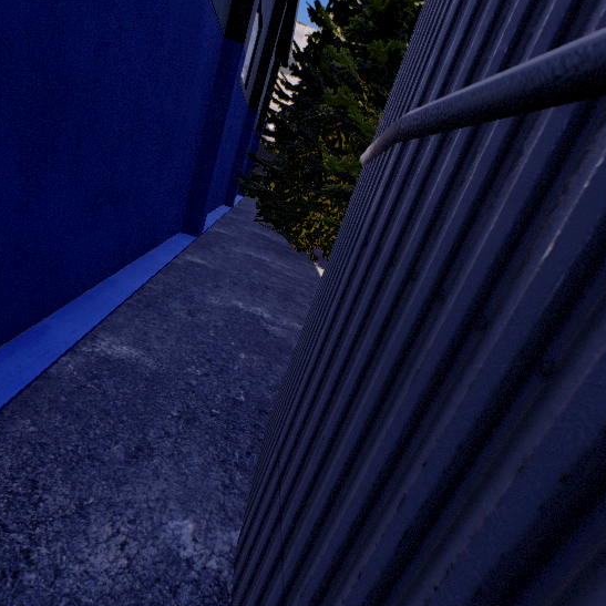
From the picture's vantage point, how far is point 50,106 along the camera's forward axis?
320cm

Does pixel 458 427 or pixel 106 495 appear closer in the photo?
pixel 458 427

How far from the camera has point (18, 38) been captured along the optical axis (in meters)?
2.64

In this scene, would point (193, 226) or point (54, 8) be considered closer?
point (54, 8)

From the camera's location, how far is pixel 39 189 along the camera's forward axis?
3358mm

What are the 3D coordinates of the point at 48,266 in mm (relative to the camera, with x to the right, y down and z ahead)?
(-2820, -399, 3870)

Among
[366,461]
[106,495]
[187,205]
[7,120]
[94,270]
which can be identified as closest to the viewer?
[366,461]

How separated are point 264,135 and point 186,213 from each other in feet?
91.9

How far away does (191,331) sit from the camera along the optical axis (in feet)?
16.8

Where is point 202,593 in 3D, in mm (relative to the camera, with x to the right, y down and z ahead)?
(-621, 1782, 2107)

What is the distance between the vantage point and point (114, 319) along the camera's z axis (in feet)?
15.5

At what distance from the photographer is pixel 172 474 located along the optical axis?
2.81m

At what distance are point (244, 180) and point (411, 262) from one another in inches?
545

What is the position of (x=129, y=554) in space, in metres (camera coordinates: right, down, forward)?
(-1.10, 1.59, 2.16)

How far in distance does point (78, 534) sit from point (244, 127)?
19.6 metres

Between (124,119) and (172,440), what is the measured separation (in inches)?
165

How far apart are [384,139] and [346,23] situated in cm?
1406

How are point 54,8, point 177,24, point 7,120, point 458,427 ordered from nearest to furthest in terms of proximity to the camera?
point 458,427
point 7,120
point 54,8
point 177,24

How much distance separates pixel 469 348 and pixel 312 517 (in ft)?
3.06

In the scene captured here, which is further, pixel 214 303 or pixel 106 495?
pixel 214 303

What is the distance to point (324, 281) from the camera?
112 inches

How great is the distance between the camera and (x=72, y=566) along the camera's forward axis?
2004 millimetres

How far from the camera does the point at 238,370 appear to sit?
460cm
